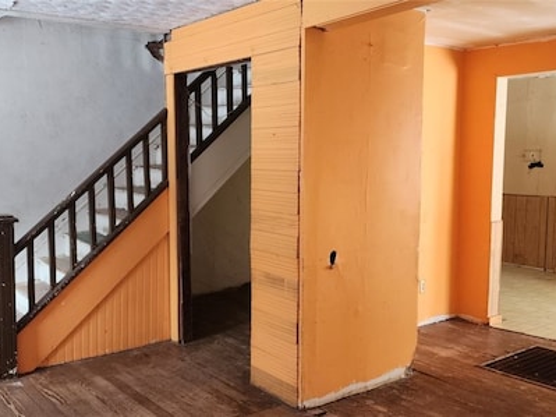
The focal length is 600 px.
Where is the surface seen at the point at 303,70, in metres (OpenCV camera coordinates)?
(0.14, -0.76, 3.30)

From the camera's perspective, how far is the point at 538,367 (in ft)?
14.1

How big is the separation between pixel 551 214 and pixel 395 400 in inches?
197

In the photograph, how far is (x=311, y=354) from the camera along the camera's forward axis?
11.4 ft

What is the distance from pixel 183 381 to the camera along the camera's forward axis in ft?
12.7

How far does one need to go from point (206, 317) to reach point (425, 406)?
238cm

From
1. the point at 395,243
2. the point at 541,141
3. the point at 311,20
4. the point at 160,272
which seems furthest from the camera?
the point at 541,141

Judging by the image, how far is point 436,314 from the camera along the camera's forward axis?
5376 mm

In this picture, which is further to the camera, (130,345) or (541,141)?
(541,141)

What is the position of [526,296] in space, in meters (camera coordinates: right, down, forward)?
(2.60, 0.92, 6.48)

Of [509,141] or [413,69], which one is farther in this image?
[509,141]

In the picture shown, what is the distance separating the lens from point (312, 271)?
3.44 meters

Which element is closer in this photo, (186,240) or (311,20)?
(311,20)

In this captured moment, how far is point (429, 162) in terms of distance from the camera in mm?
5136

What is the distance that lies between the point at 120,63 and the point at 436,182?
2.93m

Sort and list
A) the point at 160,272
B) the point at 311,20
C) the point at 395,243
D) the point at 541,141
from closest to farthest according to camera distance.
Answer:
the point at 311,20, the point at 395,243, the point at 160,272, the point at 541,141

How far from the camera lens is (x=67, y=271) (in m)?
4.32

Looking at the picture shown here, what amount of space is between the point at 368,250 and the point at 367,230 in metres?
0.12

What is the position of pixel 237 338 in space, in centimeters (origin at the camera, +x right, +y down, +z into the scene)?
(-33, 104, 480)

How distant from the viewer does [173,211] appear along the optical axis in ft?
15.0

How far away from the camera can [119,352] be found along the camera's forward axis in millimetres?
4397

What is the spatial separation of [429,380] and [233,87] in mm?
3111

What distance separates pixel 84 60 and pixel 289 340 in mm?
3020
